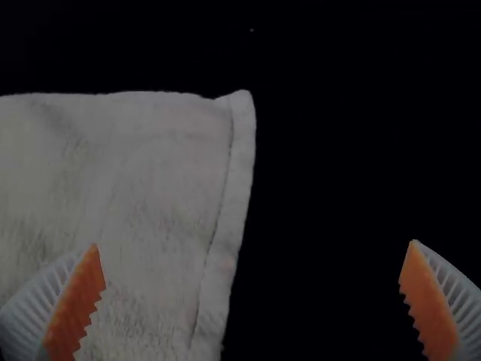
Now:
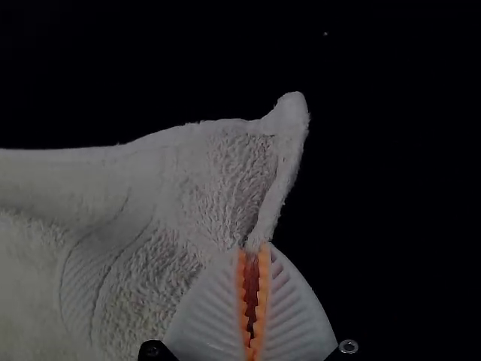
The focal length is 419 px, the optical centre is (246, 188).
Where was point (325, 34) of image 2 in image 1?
[251, 30]
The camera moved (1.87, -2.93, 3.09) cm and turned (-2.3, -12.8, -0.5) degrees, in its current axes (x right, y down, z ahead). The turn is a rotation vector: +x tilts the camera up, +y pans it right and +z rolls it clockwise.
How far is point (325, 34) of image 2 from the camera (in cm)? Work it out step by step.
Same point in image 1: (251, 30)
Lens distortion: too large to triangulate
Estimated depth ≈ 23.0 cm
